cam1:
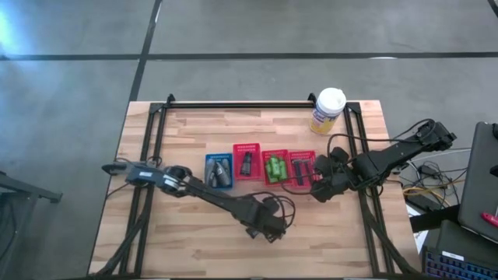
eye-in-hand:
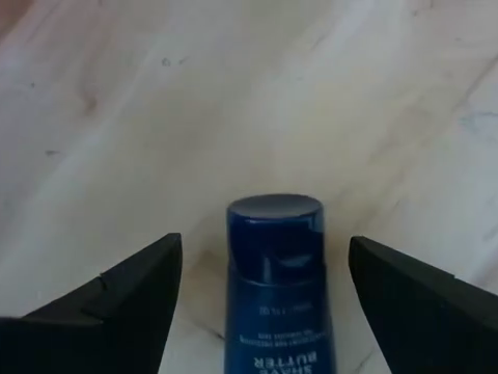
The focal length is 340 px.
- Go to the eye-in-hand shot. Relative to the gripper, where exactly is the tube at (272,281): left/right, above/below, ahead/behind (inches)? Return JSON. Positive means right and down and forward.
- {"right_in": 0.0, "down_in": 0.0, "forward_in": -0.7}
